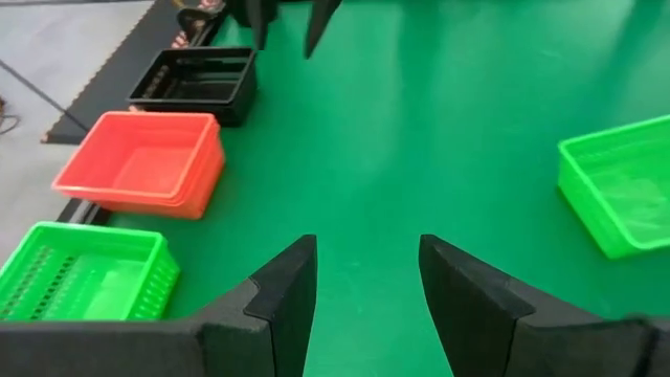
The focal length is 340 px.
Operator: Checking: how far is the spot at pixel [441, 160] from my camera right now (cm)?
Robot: 39.5 cm
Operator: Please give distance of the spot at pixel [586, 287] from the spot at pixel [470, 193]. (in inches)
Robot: 5.2 in
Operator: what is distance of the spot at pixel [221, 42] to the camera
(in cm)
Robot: 59.5 cm
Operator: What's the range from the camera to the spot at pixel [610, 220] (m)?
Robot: 0.273 m
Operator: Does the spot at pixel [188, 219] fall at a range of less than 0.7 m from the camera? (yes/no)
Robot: yes
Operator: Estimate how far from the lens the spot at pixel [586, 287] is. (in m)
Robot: 0.298 m
